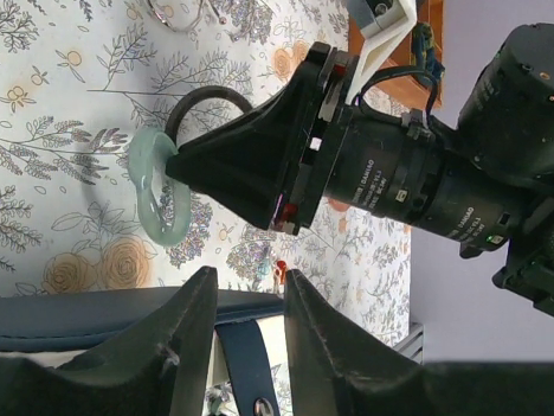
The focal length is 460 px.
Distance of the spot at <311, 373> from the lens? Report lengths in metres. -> 0.075 m
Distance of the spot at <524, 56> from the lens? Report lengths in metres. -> 0.197 m
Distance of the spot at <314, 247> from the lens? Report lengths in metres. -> 0.497 m
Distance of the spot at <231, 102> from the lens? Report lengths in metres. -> 0.372 m
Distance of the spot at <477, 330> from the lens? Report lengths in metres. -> 0.815 m
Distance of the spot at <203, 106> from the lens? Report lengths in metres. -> 0.345 m
